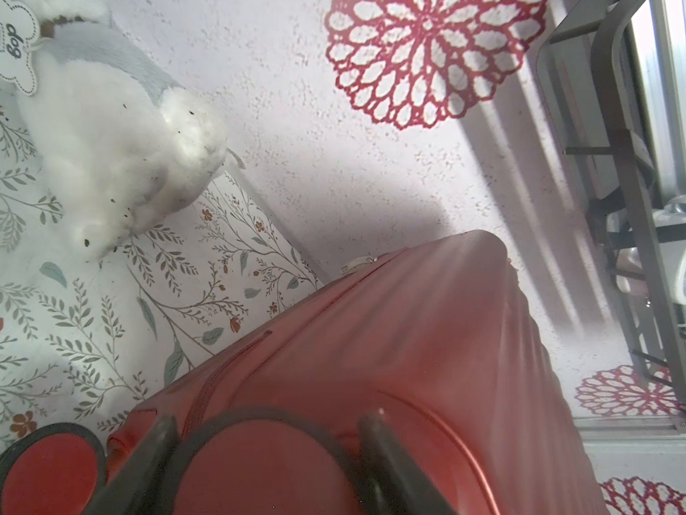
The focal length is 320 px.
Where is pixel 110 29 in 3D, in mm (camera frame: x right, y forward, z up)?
(-179, 214, 167)

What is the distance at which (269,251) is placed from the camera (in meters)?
0.433

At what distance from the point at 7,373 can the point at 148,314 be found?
104mm

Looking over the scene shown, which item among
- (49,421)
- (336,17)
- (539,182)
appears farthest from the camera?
(539,182)

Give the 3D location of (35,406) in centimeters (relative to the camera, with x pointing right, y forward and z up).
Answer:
(-20.1, 17.7, -9.3)

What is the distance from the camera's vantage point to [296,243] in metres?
0.524

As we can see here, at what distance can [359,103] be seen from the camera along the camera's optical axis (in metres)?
0.398

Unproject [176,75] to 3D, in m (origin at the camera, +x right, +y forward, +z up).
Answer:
(-0.219, 0.384, 0.226)

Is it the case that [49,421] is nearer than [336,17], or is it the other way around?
[49,421]

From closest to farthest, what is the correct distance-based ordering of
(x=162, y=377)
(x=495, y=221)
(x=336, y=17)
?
(x=162, y=377) < (x=336, y=17) < (x=495, y=221)

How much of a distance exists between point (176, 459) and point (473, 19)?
40.9cm

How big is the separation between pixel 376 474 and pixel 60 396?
232 millimetres

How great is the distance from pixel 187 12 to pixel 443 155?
1.146ft

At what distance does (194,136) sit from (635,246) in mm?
393

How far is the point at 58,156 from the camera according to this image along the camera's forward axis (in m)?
0.200

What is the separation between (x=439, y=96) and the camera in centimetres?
38.9

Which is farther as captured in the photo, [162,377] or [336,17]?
[336,17]

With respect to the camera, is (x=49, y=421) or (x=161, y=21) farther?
(x=161, y=21)

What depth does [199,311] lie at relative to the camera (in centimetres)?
31.1

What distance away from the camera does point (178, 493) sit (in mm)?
69

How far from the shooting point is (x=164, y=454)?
0.238 ft

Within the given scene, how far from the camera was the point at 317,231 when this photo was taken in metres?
0.529

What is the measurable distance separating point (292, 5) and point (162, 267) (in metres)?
0.296
